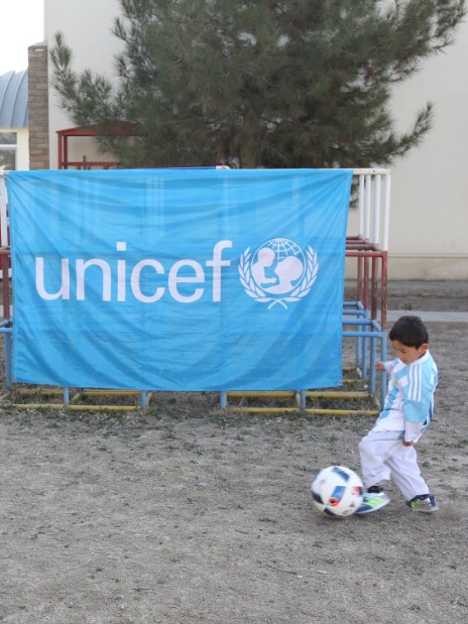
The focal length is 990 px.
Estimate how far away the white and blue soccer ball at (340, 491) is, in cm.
518.4
